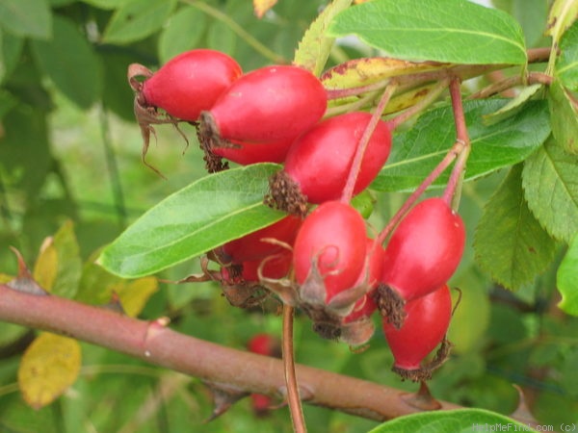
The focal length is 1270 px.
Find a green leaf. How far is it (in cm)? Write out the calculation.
Location: (193, 221)
Edge pixels: (104, 266), (277, 169)
Size in the image = √((277 − 104)² + (266 − 169)²) = 198 px
Actual size ≈ 2.8 cm
Distance from the camera = focal length × actual size / size in the image = 1270 × 2.8 / 198 = 18.0 cm
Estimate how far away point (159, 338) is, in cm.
24.0
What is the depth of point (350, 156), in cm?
17.5
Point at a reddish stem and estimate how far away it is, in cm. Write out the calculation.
Location: (364, 143)
Edge pixels: (342, 201), (391, 83)
Size in the image = √((391 − 342)² + (201 − 83)²) = 128 px
Actual size ≈ 1.8 cm
Distance from the camera = focal length × actual size / size in the image = 1270 × 1.8 / 128 = 17.9 cm
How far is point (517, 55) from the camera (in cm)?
19.3
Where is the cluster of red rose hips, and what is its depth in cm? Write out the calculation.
Location: (311, 177)
Edge pixels: (178, 56), (438, 342)
Size in the image = √((438 − 178)² + (342 − 56)²) = 387 px
Actual size ≈ 5.3 cm
Distance from the camera = focal length × actual size / size in the image = 1270 × 5.3 / 387 = 17.4 cm
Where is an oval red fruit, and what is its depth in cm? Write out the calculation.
Location: (268, 105)
Edge pixels: (201, 122), (325, 90)
Size in the image = √((325 − 201)² + (122 − 90)²) = 128 px
Actual size ≈ 1.8 cm
Distance from the camera = focal length × actual size / size in the image = 1270 × 1.8 / 128 = 17.9 cm
